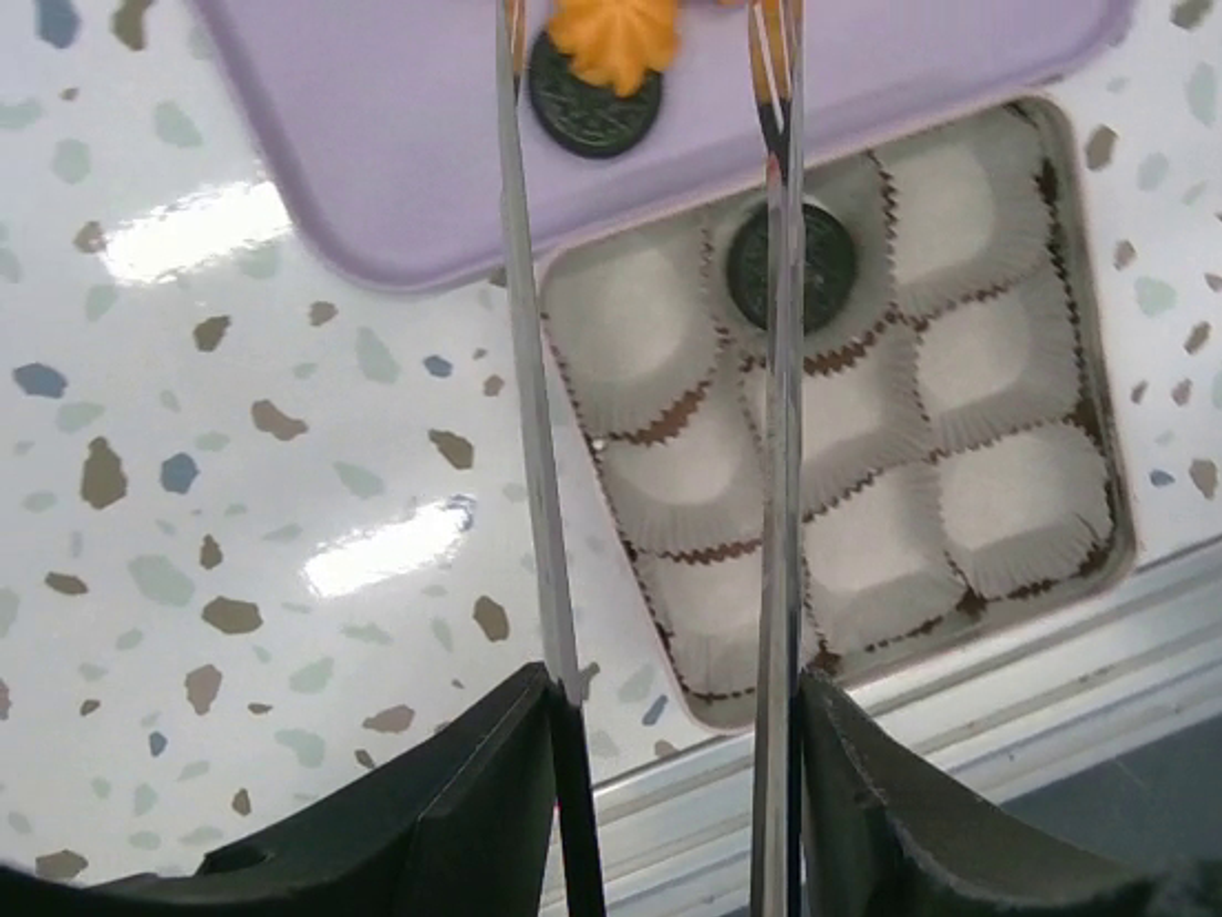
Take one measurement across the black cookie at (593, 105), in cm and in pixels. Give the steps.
Real span ≈ 4.1 cm
Endpoints: (527, 80), (649, 126)
Span in pixels = sqrt((649 - 527)^2 + (126 - 80)^2) = 130 px
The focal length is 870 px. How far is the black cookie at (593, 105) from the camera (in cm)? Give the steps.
Depth = focal length * real span / span in pixels = 870 * 4.1 / 130 = 27.4 cm
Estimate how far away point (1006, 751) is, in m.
0.406
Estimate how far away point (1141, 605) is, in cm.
39.6
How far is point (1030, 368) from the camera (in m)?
0.333
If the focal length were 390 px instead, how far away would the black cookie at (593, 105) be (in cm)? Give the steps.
Depth = focal length * real span / span in pixels = 390 * 4.1 / 130 = 12.3 cm
